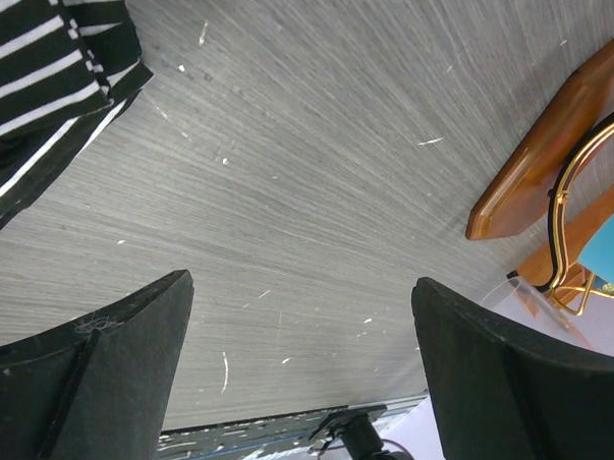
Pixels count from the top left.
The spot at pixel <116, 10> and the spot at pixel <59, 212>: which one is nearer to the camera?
The spot at pixel <116, 10>

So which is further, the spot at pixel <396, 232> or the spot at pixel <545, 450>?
The spot at pixel <396, 232>

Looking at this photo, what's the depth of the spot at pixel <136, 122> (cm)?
18.0 centimetres

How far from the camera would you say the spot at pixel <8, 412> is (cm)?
5.9 centimetres

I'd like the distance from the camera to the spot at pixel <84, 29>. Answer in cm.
13.1 centimetres

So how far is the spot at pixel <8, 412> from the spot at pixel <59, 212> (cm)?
15.5 centimetres

